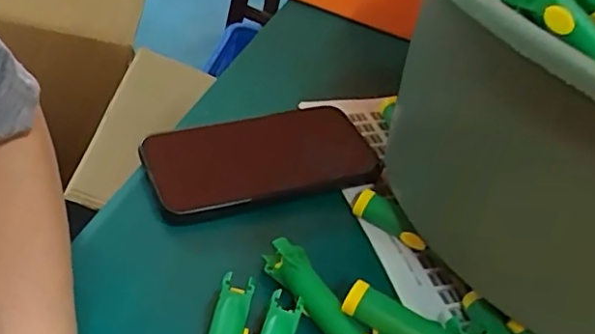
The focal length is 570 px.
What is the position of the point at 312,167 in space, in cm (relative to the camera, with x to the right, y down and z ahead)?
(1.0, 0.1, 41.4)

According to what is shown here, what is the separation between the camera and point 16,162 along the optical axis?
28.8cm

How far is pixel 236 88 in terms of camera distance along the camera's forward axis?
2.008 ft

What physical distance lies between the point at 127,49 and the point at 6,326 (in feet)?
2.272

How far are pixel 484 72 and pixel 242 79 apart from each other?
0.360m

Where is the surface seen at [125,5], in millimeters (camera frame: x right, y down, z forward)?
(-290, -271, 955)

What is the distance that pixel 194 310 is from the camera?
1.043 feet

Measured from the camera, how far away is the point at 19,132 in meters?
0.289

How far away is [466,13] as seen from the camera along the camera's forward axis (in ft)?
0.832

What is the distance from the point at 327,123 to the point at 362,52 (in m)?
0.176

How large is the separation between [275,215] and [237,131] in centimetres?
7.5

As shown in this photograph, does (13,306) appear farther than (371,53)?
No

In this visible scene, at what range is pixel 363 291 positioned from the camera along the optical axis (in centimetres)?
30.8

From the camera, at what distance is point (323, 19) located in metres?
0.601

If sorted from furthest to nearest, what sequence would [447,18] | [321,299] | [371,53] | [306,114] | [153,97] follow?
[153,97] > [371,53] > [306,114] > [321,299] > [447,18]

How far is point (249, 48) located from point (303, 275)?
1.045 feet

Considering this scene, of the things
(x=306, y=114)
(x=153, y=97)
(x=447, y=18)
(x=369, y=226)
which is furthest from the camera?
(x=153, y=97)

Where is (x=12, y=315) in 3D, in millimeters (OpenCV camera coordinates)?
(-129, 67, 239)

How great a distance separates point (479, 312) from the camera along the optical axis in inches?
13.49

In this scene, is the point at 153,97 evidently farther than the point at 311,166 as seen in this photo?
Yes

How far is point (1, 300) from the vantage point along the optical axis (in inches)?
9.49

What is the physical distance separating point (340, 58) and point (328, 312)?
351mm

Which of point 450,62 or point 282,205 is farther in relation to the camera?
point 282,205
